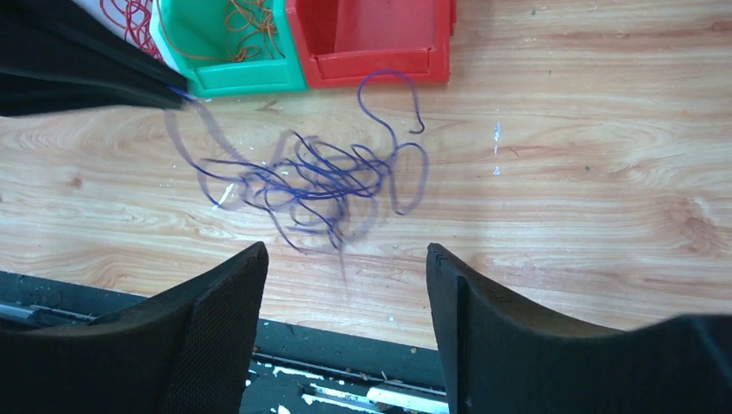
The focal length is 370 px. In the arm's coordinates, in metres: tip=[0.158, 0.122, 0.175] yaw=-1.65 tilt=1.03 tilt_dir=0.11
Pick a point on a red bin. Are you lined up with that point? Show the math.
Red bin: at (359, 36)
Where the gripper would land if lowered straight down: (415, 254)
Gap right in the image ≈ -0.046 m
Gap up in the image ≈ 0.199 m
Image right, in the arm's axes = (cos(yaw), sin(yaw)) = (cos(-1.65), sin(-1.65)) = (-0.079, -0.997)
Image up, in the arm's axes = (-sin(yaw), cos(yaw)) = (0.997, -0.079)
Move = gap right × image right + gap up × image up = -0.046 × (-0.079, -0.997) + 0.199 × (0.997, -0.079) = (0.202, 0.030) m
New position = tip + move = (0.158, 0.122) + (0.202, 0.030) = (0.360, 0.152) m
Distance to move = √(0.202² + 0.030²) = 0.204 m
Lined up (within 0.02 m)? 0.204 ≥ 0.02, so no
